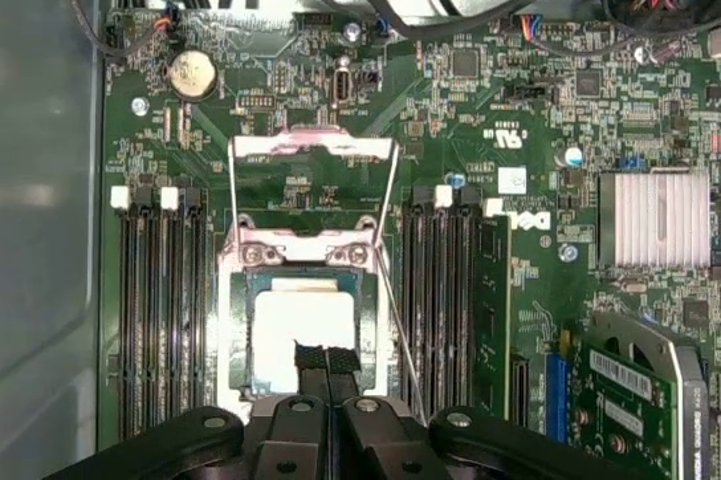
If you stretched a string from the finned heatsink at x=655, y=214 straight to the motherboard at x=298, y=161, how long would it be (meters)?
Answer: Approximately 0.162 meters.
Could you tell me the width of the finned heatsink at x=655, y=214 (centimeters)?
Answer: Best guess: 5.0 centimeters.
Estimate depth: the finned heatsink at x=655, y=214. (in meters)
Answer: Its depth is about 0.234 meters.
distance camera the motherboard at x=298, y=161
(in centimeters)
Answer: Approximately 23.7 centimeters.
